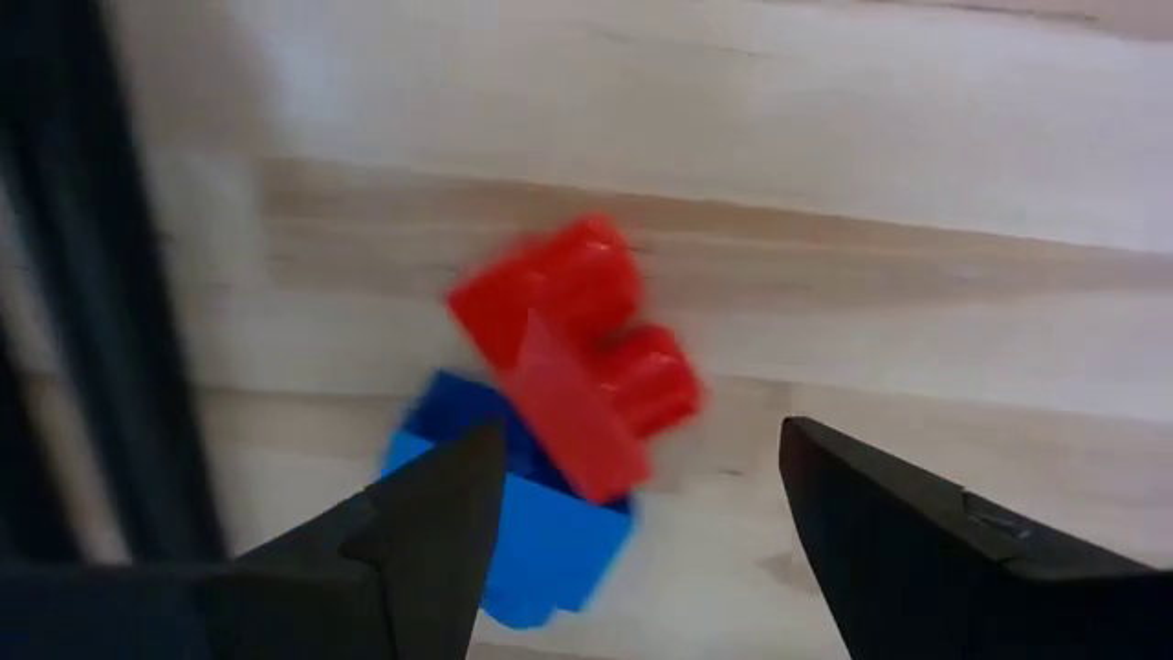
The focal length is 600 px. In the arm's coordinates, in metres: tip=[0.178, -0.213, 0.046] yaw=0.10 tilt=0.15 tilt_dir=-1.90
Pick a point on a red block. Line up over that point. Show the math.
Red block: at (600, 385)
Spot straight below the gripper: (644, 357)
Offset right in the picture ≈ -0.010 m
Offset up in the picture ≈ -0.004 m
Picture right, in the arm's axes = (cos(yaw), sin(yaw)) = (cos(0.10), sin(0.10)) = (0.995, 0.100)
Picture up, in the arm's axes = (-sin(yaw), cos(yaw)) = (-0.100, 0.995)
Move = offset right × picture right + offset up × picture up = -0.010 × (0.995, 0.100) + (-0.004) × (-0.100, 0.995) = (-0.010, -0.005) m
Target = tip + move = (0.178, -0.213) + (-0.010, -0.005) = (0.168, -0.218) m
Length of the move = √((-0.010)² + (-0.005)²) = 0.011 m
Already lined up (within 0.02 m)? 0.011 < 0.02, so yes
